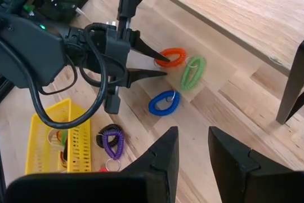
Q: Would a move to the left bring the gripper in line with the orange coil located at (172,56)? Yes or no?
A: Yes
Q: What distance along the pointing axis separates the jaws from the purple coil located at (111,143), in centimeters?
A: 19.0 centimeters
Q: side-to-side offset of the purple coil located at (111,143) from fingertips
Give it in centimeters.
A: 13.6 centimeters left
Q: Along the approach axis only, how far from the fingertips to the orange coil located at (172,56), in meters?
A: 0.258 meters
